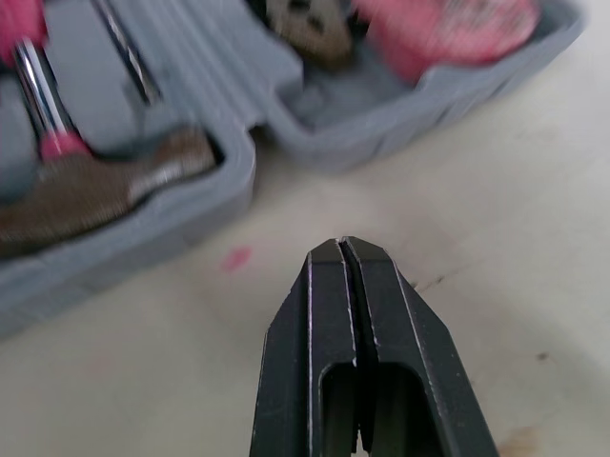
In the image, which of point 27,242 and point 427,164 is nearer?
point 27,242

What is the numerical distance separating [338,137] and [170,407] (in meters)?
0.085

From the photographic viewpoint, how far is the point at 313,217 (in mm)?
115

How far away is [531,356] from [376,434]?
6.4 centimetres

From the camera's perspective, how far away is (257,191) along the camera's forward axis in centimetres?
11.8

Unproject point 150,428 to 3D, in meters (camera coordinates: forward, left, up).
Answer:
(0.092, 0.039, -0.050)

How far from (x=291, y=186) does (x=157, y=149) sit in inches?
1.60

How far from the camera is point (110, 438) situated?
0.091 meters

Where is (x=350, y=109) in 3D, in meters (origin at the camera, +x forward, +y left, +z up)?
(0.117, -0.014, 0.037)

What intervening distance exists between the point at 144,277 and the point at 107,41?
79mm

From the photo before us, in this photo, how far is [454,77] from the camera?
0.384ft

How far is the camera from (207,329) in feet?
0.334

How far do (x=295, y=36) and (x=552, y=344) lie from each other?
11.9 cm

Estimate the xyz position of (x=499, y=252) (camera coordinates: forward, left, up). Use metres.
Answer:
(0.112, -0.059, -0.007)

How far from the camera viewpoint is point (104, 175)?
0.321 ft

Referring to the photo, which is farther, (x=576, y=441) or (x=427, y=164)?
(x=427, y=164)

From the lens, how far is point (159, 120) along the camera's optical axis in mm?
113

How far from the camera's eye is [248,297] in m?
0.106

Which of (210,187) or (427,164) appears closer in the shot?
(210,187)

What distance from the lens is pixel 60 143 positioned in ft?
0.340

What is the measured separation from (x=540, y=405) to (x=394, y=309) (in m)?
0.064
